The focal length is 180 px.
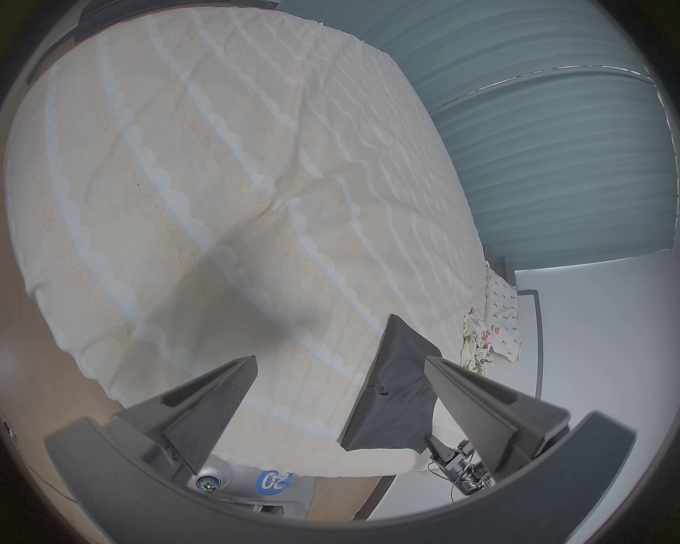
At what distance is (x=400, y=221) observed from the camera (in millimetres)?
326

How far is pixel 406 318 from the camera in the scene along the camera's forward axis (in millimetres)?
311

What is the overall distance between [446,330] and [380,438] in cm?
36.0

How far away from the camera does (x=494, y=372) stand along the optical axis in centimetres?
97.7

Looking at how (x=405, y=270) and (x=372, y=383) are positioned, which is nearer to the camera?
(x=372, y=383)

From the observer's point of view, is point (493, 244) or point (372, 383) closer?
point (372, 383)

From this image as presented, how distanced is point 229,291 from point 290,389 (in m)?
0.112

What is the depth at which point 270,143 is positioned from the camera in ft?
0.542

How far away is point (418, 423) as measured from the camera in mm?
275

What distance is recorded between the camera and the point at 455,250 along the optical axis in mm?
597

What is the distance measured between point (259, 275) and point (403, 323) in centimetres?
22.9

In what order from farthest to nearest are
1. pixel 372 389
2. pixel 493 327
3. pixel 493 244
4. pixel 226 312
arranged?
1. pixel 493 244
2. pixel 493 327
3. pixel 372 389
4. pixel 226 312

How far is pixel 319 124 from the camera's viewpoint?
21.2 centimetres

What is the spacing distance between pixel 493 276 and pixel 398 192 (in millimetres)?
1426

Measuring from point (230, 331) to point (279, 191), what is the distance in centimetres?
13.9

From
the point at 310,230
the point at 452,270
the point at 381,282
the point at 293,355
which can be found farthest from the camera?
the point at 452,270

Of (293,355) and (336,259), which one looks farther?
(336,259)

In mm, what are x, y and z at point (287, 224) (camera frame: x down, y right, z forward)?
(-48, -51, 177)

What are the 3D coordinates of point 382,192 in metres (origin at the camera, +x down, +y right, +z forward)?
(-0.136, 0.074, 0.295)

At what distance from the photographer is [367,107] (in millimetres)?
313

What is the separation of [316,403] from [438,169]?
83.0 centimetres

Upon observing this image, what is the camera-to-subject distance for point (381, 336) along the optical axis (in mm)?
261

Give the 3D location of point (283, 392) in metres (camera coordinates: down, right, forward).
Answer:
(0.117, -0.054, 0.154)
